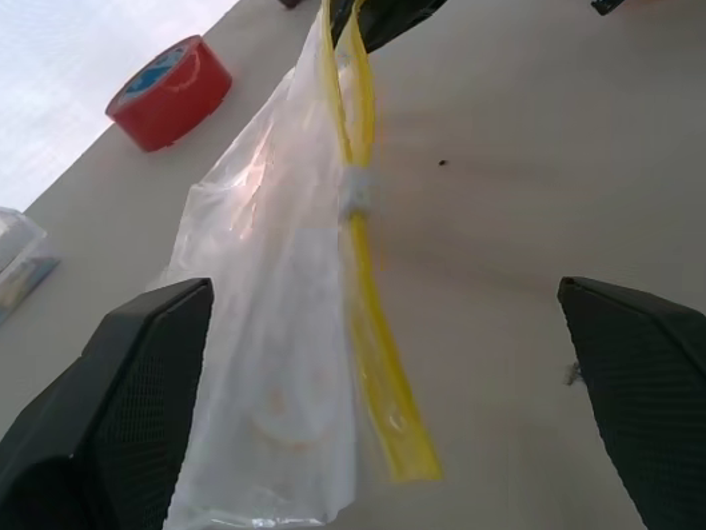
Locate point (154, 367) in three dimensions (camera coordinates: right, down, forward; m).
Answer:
(-0.027, 0.014, 0.071)

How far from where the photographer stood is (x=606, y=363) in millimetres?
90

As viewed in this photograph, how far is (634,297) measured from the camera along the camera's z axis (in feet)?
0.28

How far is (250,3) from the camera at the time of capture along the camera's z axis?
2.438 ft

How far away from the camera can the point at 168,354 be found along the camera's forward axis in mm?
77

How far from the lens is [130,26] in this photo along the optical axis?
2.512 feet

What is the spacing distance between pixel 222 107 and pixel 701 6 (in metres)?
0.39

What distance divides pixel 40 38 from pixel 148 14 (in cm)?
15.6

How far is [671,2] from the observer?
24.0cm

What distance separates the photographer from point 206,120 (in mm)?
507

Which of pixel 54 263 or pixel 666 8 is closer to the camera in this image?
pixel 666 8

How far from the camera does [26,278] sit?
446 mm

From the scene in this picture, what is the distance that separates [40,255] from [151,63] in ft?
0.80

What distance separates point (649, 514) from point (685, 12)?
9.22 inches

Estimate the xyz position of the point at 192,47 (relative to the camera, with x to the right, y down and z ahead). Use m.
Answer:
(-0.158, -0.215, 0.511)

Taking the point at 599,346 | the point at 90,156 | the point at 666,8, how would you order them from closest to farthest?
the point at 599,346
the point at 666,8
the point at 90,156

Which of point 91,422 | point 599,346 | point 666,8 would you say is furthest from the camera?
point 666,8

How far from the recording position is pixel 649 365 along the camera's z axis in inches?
3.02

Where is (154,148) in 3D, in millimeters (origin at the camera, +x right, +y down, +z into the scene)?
(-199, -117, 522)

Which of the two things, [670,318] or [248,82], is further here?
[248,82]

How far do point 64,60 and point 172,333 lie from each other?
2.683 ft

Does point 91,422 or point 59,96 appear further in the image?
point 59,96
